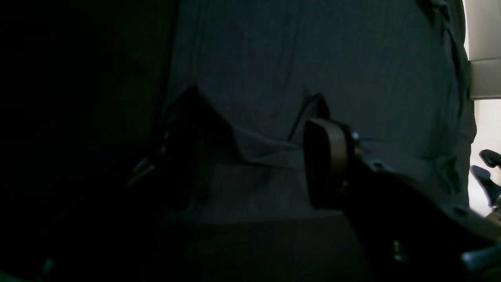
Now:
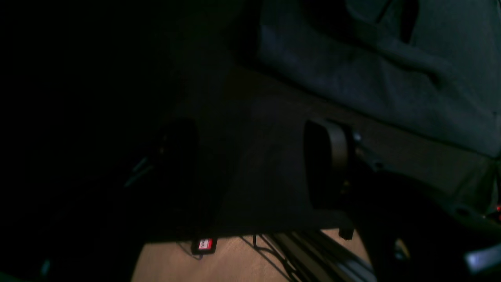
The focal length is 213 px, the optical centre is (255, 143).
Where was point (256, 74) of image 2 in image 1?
[164, 236]
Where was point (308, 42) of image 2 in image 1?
[218, 186]
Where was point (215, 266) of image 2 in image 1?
out of view
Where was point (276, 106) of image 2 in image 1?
[192, 255]
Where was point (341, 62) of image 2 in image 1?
[258, 188]
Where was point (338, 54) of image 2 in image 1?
[254, 182]
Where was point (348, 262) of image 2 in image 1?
out of view
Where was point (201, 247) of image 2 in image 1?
out of view
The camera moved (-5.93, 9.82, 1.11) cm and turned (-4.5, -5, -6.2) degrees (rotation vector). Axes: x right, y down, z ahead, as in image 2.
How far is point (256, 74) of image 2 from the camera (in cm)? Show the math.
Match in image 1: (164, 236)
Lens distortion: small
With the camera's turn undone = (164, 236) rotated by (4.5, 5, 6.2) degrees = (179, 205)
Disparity in y = 205 − 74 = 131 px
Pixels from centre = 205 − 143 = 62 px
Depth = (focal length × move down − pixels from centre × move ahead) ÷ disparity = (213 × 9.82 − 62 × 1.11) ÷ 131 = (2091.66 − 68.82) ÷ 131 = 2022.84 ÷ 131 = 15.4 cm
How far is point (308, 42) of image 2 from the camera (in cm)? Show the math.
Match in image 1: (218, 186)
Lens distortion: small
With the camera's turn undone = (218, 186) rotated by (4.5, 5, 6.2) degrees = (234, 165)
Disparity in y = 165 − 42 = 123 px
Pixels from centre = 165 − 143 = 22 px
Depth = (focal length × move down − pixels from centre × move ahead) ÷ disparity = (213 × 9.82 − 22 × 1.11) ÷ 123 = (2091.66 − 24.42) ÷ 123 = 2067.24 ÷ 123 = 16.8 cm
